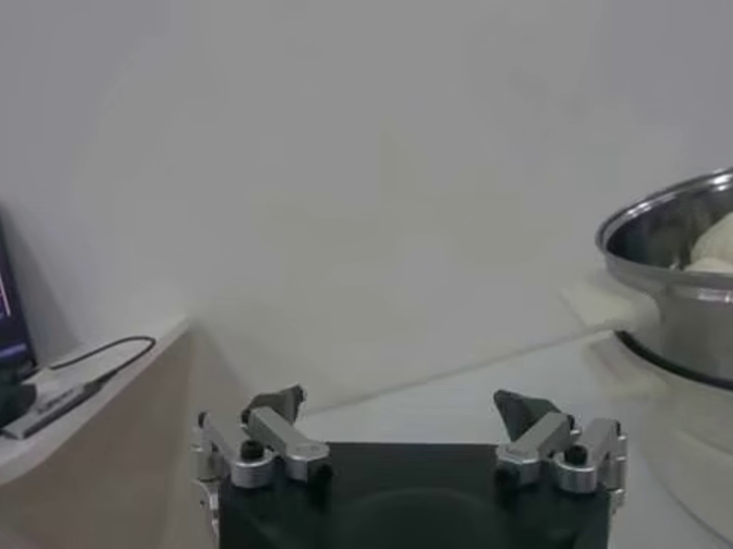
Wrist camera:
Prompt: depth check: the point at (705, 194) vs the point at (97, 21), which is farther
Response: The point at (97, 21)

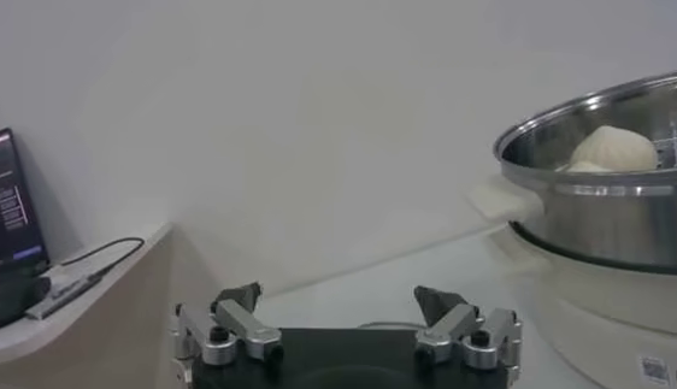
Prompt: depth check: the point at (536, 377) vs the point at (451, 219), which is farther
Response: The point at (451, 219)

